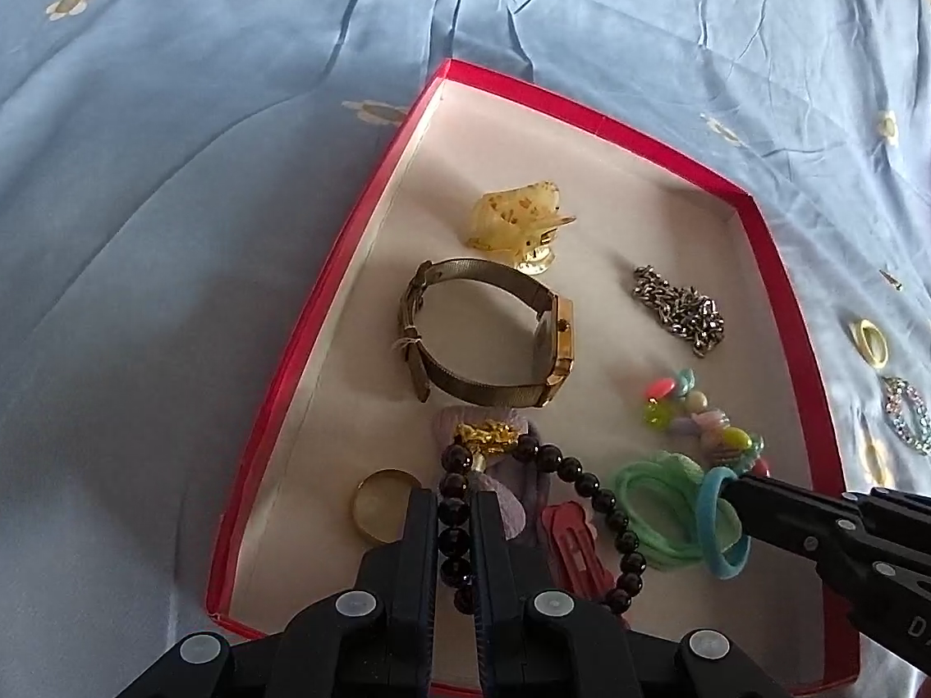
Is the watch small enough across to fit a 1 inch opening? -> No
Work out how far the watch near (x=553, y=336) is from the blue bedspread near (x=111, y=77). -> They're about 11.8 inches apart.
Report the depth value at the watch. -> Looks like 6.4 inches.
